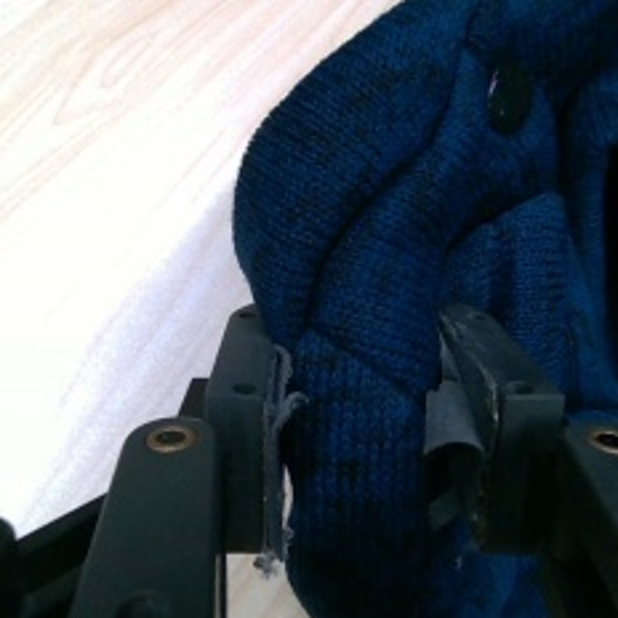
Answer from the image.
Not the pixel distance, the real one: how far is the small dark button near (507, 89) from the wool near (368, 440)? Report lengths in centimetres. Leave out the unit.
Answer:
6.3
What's the real length of the small dark button, longest dimension? Report lengths in centimetres. Leave out the unit.
Answer:
1.2
Tell me the distance from the viewpoint to the wool. Report lengths in centimetres. Leave out the unit.
Answer:
8.5
